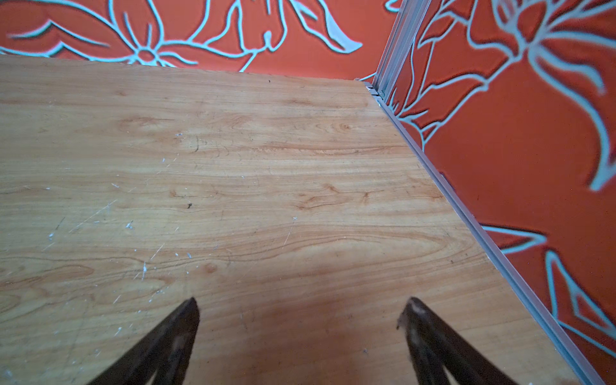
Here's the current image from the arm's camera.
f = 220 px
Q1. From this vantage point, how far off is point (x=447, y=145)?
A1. It's 35.0 cm away.

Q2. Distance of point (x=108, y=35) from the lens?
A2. It's 34.9 cm away.

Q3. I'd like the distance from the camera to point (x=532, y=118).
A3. It's 24.5 cm away.

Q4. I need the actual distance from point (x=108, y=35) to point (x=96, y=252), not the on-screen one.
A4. Estimated: 36.8 cm.

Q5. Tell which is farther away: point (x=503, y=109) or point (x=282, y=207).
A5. The more distant is point (x=503, y=109).

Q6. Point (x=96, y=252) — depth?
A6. Close to 16.4 cm.

